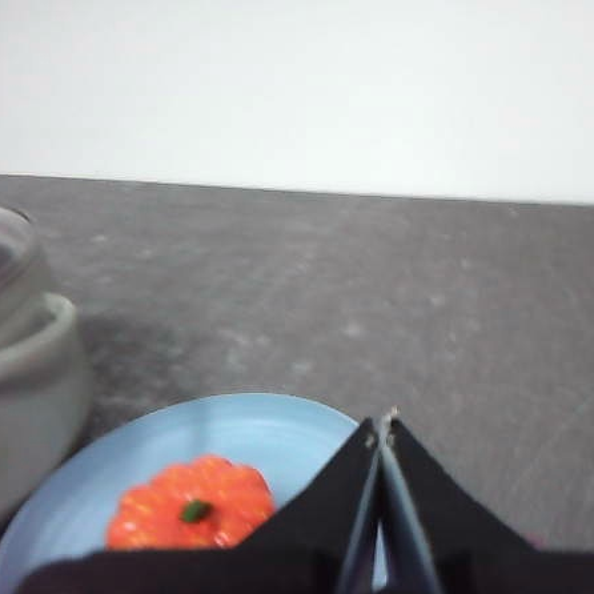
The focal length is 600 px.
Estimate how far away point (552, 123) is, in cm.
70.3
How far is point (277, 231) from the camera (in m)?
0.694
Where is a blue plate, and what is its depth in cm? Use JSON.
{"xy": [285, 436], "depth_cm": 38.1}
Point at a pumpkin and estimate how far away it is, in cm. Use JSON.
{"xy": [205, 502], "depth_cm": 27.0}
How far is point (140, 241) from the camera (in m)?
0.682
